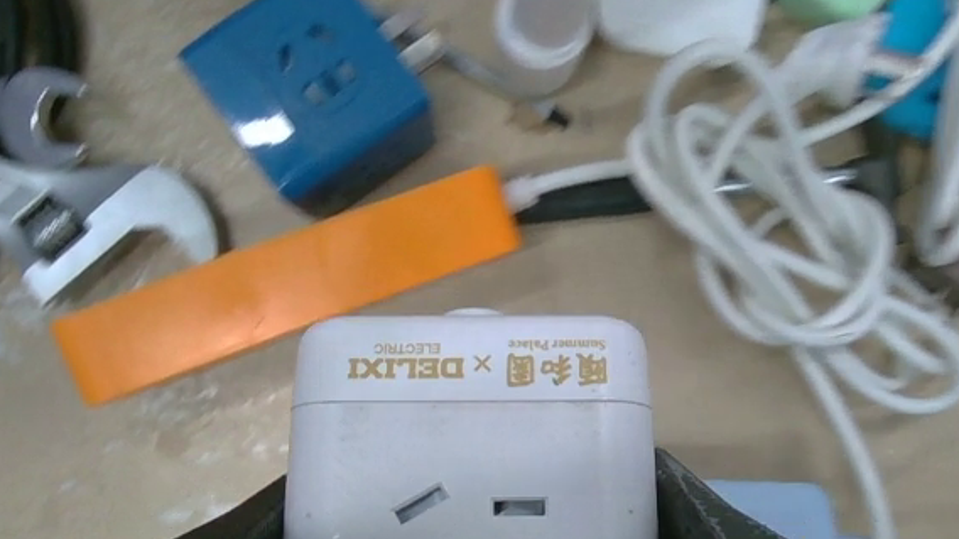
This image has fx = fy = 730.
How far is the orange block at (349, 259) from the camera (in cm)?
24.0
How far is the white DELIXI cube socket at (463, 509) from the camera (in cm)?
10.7
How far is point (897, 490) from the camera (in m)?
0.32
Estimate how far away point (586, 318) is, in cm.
11.4
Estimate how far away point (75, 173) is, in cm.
26.6
